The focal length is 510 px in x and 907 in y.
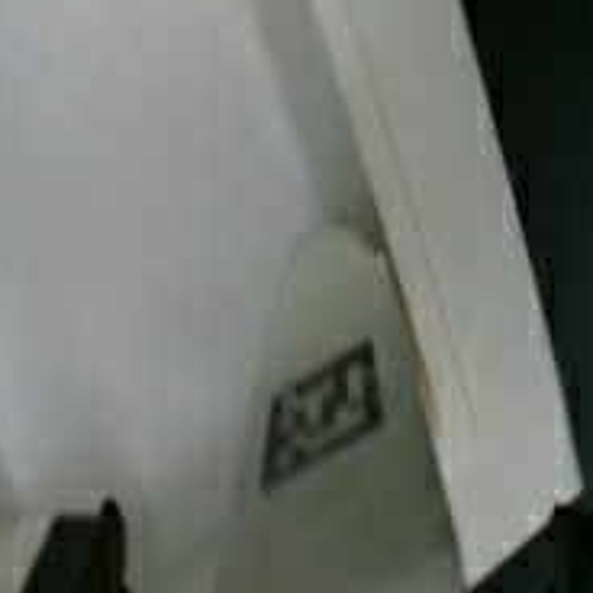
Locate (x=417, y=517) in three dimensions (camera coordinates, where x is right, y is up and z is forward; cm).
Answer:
(1.7, -1.8, 7.3)

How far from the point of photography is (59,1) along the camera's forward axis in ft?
0.454

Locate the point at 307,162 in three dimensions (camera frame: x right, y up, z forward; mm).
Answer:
(3, 21, 144)

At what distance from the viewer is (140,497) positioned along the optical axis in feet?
0.529

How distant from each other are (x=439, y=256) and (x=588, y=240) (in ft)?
0.189

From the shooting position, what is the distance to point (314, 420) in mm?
98

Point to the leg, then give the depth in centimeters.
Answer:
(330,414), 9.7 centimeters

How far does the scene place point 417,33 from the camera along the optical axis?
0.366 ft

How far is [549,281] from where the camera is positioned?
149mm

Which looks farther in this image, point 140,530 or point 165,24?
point 140,530

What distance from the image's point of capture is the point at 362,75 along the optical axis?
4.47 inches

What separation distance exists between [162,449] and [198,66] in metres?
0.067

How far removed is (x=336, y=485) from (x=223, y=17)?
8.4 cm

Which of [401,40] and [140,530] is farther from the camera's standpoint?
[140,530]

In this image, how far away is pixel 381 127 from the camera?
0.378 ft

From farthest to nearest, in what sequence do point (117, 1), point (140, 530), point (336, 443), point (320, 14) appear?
1. point (140, 530)
2. point (117, 1)
3. point (320, 14)
4. point (336, 443)

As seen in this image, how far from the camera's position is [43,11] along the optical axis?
0.139 m

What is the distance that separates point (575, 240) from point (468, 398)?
0.050 m
